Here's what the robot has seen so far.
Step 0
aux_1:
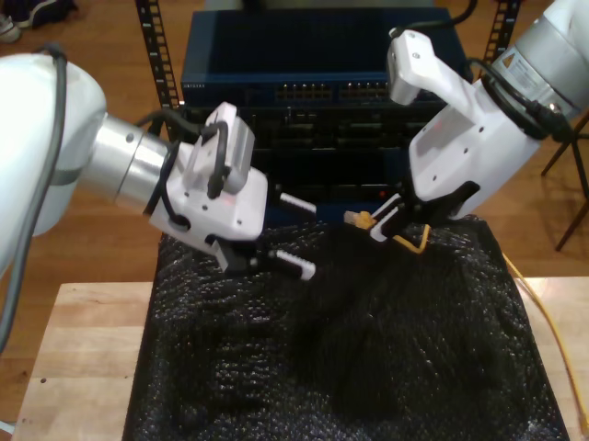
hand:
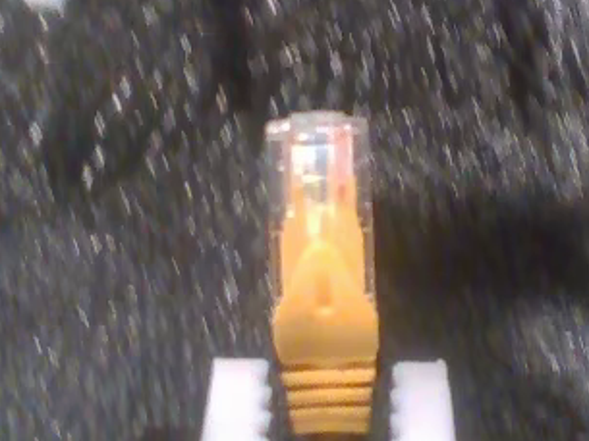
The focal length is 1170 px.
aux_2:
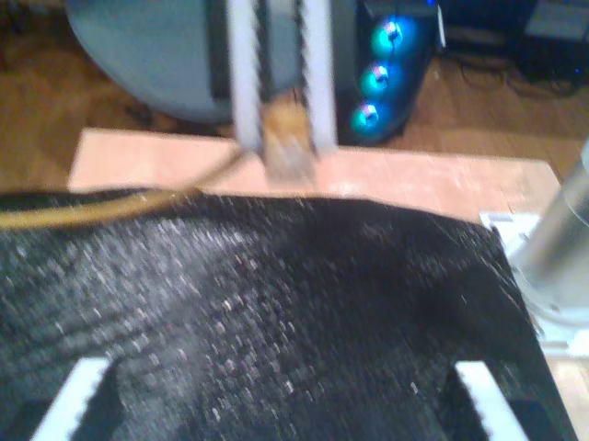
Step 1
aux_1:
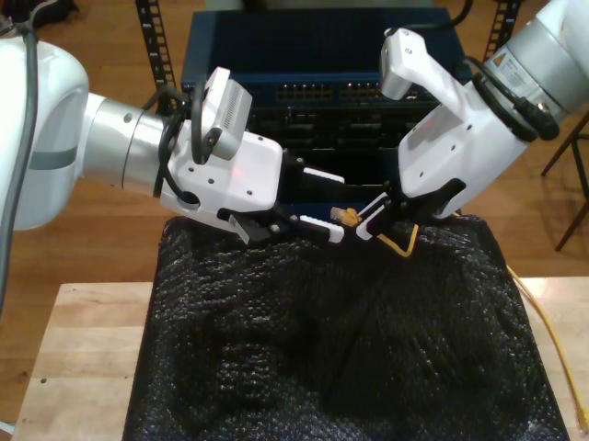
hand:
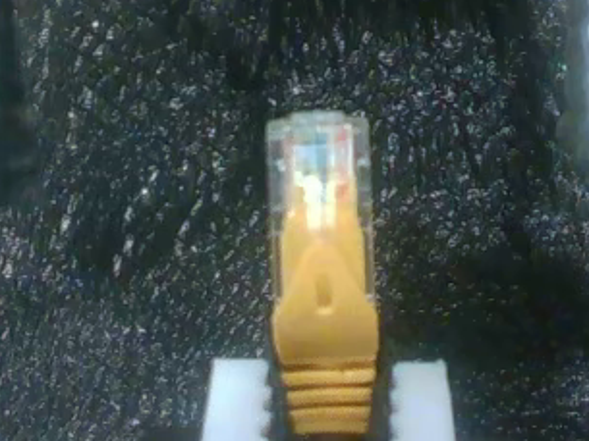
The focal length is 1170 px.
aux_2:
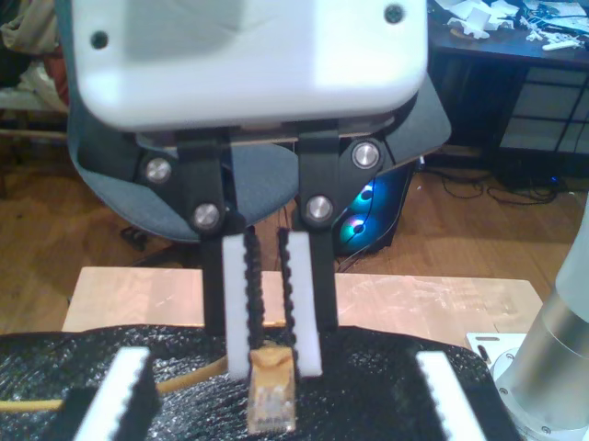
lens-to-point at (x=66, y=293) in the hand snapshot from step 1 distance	45.9 centimeters
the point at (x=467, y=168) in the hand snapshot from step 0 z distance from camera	42.7 centimeters
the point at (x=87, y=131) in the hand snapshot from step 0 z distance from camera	45.6 centimeters
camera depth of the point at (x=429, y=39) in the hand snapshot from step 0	43.6 centimeters
